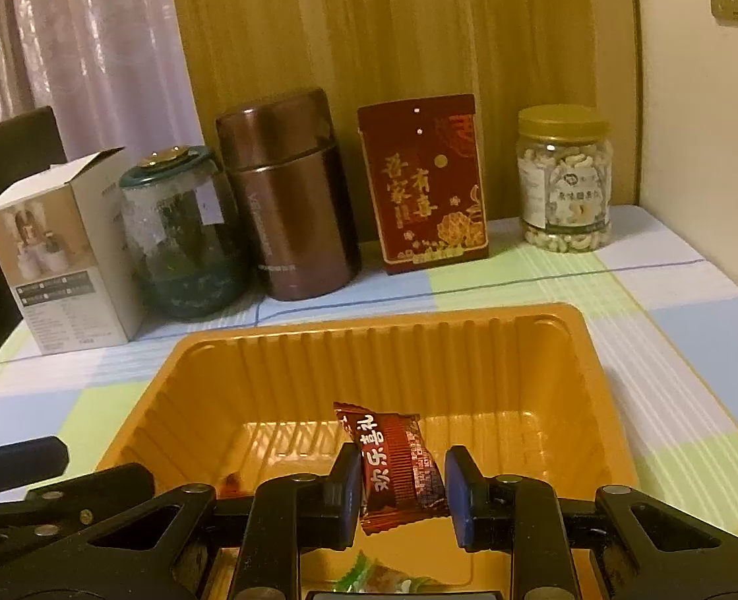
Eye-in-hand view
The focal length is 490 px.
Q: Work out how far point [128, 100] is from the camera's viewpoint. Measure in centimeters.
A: About 121.7cm from the camera.
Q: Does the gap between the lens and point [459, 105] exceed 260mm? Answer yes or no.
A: yes
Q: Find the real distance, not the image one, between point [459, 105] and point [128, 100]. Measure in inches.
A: 46.8in
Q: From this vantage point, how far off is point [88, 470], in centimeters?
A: It's about 32.0cm away.
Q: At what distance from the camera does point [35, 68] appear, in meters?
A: Depth: 1.122m.
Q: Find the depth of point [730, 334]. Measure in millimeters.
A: Depth: 317mm.
